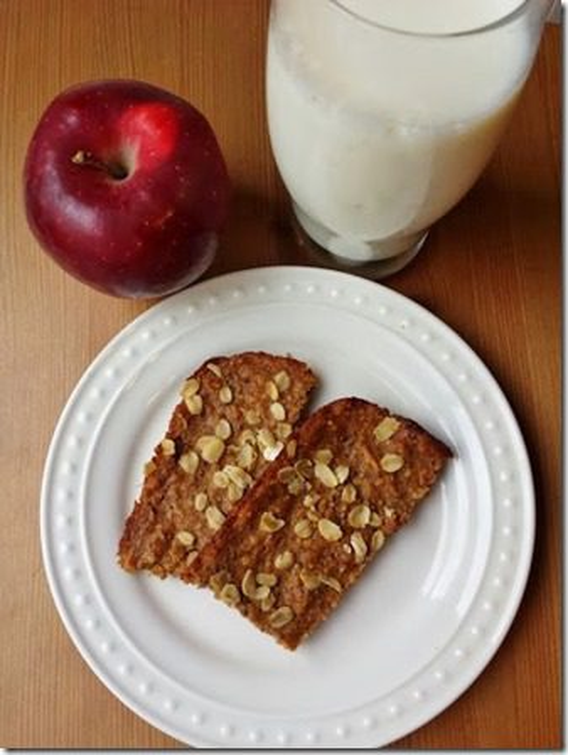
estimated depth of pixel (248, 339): 64.3 cm.
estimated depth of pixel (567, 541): 63.3 cm.
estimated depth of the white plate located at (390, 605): 61.7 cm.
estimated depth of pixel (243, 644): 61.0 cm.
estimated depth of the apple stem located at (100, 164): 60.7 cm.
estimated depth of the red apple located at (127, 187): 60.2 cm.
